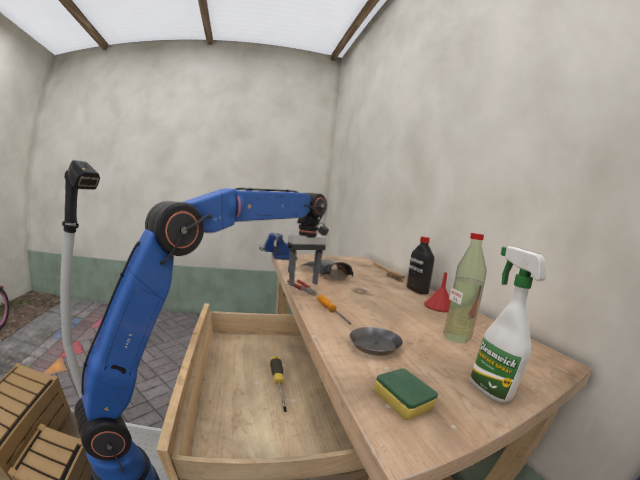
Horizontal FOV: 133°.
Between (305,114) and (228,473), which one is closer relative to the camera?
(228,473)

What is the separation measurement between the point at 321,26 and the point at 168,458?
9.595ft

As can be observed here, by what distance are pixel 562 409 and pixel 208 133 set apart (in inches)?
118.80

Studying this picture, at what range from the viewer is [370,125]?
6.070 ft

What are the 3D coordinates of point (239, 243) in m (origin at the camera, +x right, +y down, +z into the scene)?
(-0.789, 0.034, 2.621)

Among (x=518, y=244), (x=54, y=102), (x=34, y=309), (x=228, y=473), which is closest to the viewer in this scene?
(x=228, y=473)

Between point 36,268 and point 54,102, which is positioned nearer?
point 54,102

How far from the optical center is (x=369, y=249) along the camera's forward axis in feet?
5.851

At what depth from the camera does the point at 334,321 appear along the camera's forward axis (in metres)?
0.717

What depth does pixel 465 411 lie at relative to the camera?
1.139 ft

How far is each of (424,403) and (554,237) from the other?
0.605m

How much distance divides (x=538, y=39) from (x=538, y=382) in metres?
0.996

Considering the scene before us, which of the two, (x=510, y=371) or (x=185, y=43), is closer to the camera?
(x=510, y=371)

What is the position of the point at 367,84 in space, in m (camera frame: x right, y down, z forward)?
(0.374, -1.225, 1.912)

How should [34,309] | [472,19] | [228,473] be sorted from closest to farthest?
[228,473], [472,19], [34,309]

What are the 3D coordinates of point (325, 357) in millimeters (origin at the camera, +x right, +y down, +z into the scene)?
(11, 239, 525)

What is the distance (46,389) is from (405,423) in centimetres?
121.5

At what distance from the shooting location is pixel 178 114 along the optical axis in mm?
2278

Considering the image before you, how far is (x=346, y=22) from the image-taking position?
6.361 feet

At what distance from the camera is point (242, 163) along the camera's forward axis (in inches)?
99.21

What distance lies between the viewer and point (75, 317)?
1.834m

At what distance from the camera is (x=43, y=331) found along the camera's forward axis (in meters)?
1.415

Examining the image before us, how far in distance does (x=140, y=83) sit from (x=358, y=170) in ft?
7.919
